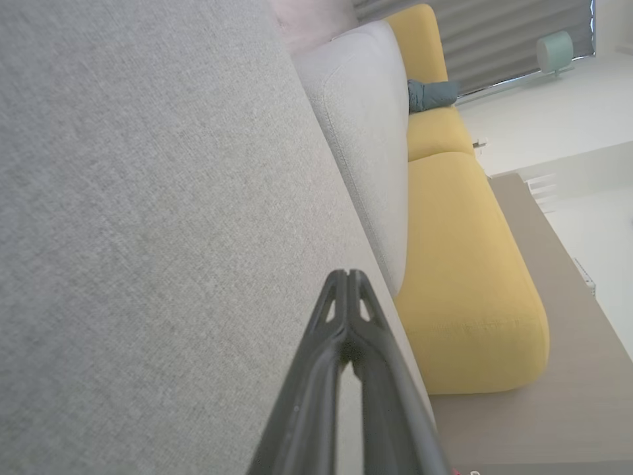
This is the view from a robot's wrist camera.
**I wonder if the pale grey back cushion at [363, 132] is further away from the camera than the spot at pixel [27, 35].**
yes

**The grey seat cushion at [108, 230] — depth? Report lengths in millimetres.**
139 millimetres

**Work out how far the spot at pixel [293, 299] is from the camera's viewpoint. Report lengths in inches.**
9.6 inches

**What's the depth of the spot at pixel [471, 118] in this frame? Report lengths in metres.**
2.748 metres

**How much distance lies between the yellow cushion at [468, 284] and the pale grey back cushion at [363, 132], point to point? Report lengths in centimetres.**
48.4 centimetres

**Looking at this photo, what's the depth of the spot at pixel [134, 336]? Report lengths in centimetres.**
13.9 centimetres

